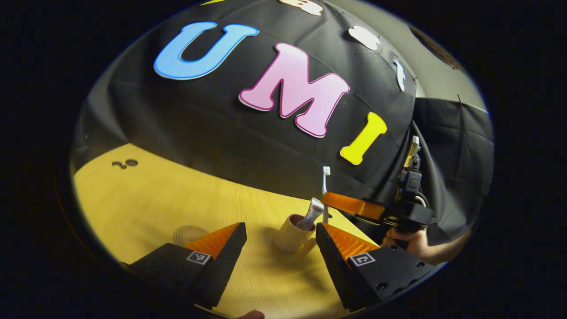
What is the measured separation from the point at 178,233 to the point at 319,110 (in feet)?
1.974

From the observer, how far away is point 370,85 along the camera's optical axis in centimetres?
50.3

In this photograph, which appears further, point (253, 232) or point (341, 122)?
point (341, 122)

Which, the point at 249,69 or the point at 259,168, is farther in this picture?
the point at 259,168

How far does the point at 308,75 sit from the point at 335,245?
54.4 centimetres

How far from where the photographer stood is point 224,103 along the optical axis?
15.32 inches

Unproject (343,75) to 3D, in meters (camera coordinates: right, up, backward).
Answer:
(0.247, 0.417, -0.450)

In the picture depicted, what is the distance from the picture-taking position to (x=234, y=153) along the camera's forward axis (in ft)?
1.596

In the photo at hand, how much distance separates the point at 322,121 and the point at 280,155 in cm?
22.5

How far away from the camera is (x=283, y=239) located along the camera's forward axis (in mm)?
302

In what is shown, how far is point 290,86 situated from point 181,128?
0.407 m

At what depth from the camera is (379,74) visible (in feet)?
1.607

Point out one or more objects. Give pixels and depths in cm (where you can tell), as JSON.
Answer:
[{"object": "cream cup", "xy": [290, 237], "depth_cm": 29.4}, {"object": "wooden desktop", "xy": [146, 204]}, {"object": "round wooden coaster", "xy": [188, 232], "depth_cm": 21.5}, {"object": "black cloth wall", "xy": [221, 133], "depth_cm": 43.6}, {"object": "white toothbrush", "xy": [327, 171]}, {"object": "toothpaste tube", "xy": [312, 212], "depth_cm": 30.0}]

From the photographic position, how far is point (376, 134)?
0.622 metres

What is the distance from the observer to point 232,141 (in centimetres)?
46.4

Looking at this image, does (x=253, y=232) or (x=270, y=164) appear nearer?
(x=253, y=232)

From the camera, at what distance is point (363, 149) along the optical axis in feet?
2.106

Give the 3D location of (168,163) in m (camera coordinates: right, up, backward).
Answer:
(-0.442, 0.002, -0.407)
